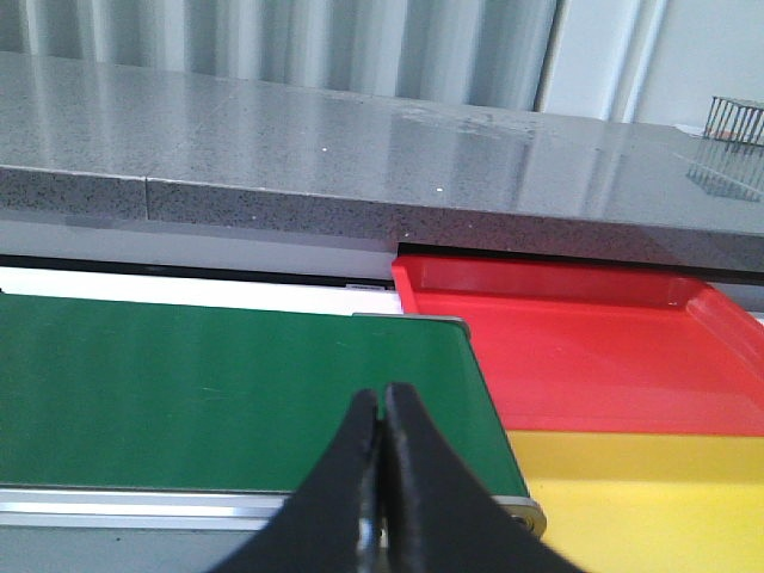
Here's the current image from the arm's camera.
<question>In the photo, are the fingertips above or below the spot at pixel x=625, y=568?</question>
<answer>Above.</answer>
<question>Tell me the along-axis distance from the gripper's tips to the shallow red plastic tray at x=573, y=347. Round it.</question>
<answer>0.36m.</answer>
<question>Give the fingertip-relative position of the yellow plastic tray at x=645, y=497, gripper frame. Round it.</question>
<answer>Right: 0.16m; down: 0.18m; forward: 0.19m.</answer>
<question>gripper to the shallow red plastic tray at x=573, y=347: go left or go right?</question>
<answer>Right.</answer>
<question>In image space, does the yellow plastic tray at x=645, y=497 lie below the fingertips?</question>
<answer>Yes.</answer>
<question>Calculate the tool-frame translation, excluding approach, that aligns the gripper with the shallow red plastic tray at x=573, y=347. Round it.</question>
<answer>Right: 0.16m; down: 0.17m.</answer>
